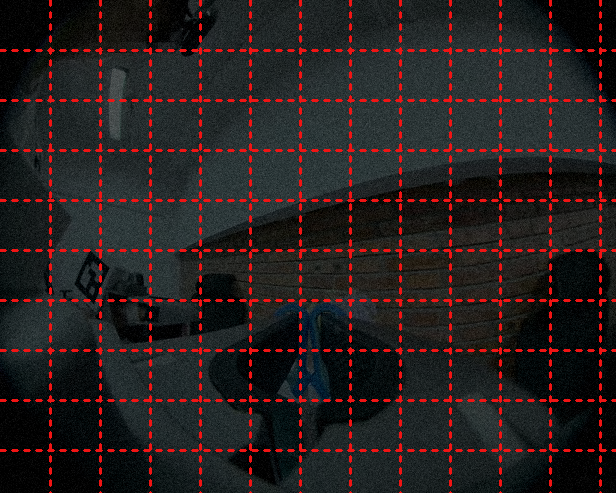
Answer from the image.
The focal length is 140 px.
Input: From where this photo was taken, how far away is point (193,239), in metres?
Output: Roughly 1.21 m
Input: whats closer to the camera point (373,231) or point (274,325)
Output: Point (274,325)
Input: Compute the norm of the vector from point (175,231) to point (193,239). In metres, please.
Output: Roughly 1.63 m
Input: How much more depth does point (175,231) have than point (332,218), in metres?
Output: Roughly 1.56 m
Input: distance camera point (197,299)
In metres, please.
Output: Roughly 0.89 m
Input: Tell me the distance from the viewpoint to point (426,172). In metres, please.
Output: Roughly 0.29 m
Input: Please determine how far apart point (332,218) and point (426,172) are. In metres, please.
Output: Roughly 0.35 m
